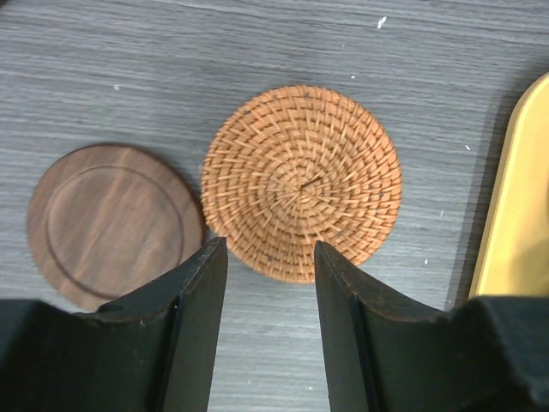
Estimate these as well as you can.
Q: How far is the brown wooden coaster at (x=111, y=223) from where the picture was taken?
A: 16.9 cm.
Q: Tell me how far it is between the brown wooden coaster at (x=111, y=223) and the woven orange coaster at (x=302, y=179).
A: 9.8 cm.
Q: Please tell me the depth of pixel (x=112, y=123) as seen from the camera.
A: 16.5 cm.
